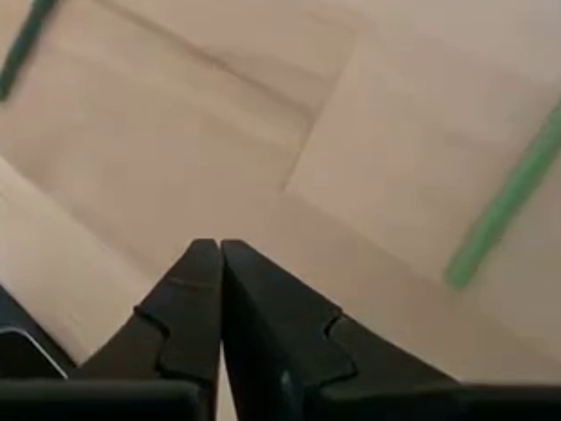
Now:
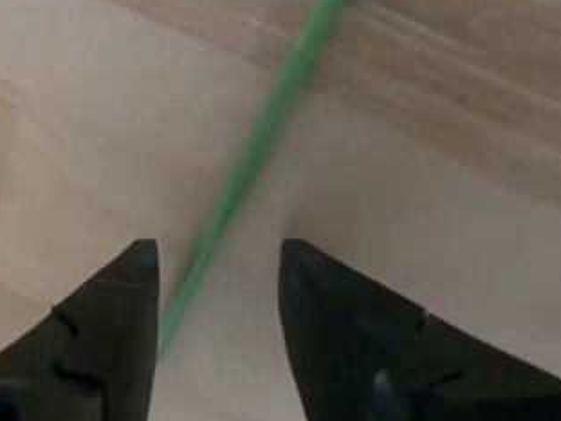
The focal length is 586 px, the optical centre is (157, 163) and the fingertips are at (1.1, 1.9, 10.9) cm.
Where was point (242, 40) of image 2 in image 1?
out of view
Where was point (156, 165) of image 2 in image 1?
[490, 80]
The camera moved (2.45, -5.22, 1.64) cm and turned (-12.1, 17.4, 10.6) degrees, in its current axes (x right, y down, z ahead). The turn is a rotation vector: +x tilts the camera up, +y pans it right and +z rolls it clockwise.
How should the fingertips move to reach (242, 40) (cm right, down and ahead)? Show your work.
In image 1: out of view, so can't triangulate
Depth: about 9.6 cm
Right of the camera = (x - centre x) * depth / focal length = (242 - 157) * 9.6 / 586 = 1.4 cm
Down from the camera = (y - centre y) * depth / focal length = (40 - 163) * 9.6 / 586 = -2.0 cm
From the fingertips = (right, down, depth) - fingertips = (1.4, -2.0, 9.6) - (1.1, 1.9, 10.9) = (0.3, -3.9, -1.3) cm
Between the fingers? no
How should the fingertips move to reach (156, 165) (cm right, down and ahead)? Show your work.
In image 1: (490, 80)
Lens distortion: small
Without the rotation = (490, 80) rotated by (12.1, -17.4, -10.6) degrees = (267, -78)
Disparity in y = -78 - 165 = -243 px
Pixels from centre = -78 - 163 = -241 px
Depth = (focal length * move down - pixels from centre * move ahead) / disparity = (586 * (-5.22) - (-241) * 1.64) / (-243) = (-3058.92 - (-395.24)) / (-243) = -2663.68 / (-243) = 11.0 cm
Right of the camera = (x - centre x) * depth / focal length = (156 - 157) * 11.0 / 586 = 0.0 cm
Down from the camera = (y - centre y) * depth / focal length = (165 - 163) * 11.0 / 586 = 0.0 cm
From the fingertips = (right, down, depth) - fingertips = (0.0, 0.0, 11.0) - (1.1, 1.9, 10.9) = (-1.1, -1.9, 0.1) cm
Between the fingers? maybe
